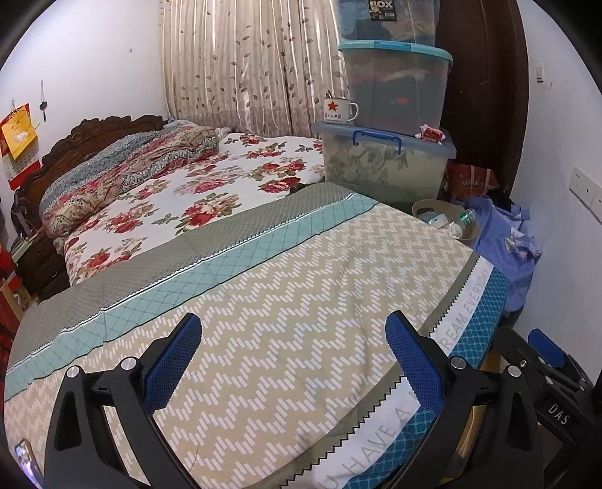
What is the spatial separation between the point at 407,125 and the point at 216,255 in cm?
66.7

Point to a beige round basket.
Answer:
[470,235]

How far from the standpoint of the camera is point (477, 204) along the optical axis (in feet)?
2.536

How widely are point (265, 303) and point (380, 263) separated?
213 mm

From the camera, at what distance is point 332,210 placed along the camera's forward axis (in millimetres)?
568

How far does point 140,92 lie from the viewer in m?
1.504

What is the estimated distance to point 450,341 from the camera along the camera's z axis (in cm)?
25.5

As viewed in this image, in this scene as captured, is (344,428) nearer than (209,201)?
Yes

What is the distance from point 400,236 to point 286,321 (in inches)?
12.16

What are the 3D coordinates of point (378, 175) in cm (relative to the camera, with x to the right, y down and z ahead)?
(26.4, -24.6, 67.5)

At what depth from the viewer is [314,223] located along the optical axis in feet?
1.701

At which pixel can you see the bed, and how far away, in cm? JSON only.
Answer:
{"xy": [263, 286], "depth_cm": 36.5}

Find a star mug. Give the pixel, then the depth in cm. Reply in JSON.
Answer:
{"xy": [337, 111], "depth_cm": 62.7}

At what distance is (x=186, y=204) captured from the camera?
82.6 centimetres

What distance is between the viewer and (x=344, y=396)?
0.218m

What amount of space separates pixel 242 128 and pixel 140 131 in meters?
1.118

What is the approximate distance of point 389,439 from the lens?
0.166m

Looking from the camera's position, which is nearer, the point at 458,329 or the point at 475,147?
the point at 458,329

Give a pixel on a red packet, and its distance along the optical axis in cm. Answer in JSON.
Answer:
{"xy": [431, 134], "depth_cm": 51.8}

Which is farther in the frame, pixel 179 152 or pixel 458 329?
pixel 179 152

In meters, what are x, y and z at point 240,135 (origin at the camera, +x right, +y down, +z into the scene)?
(-0.411, -0.888, 1.549)
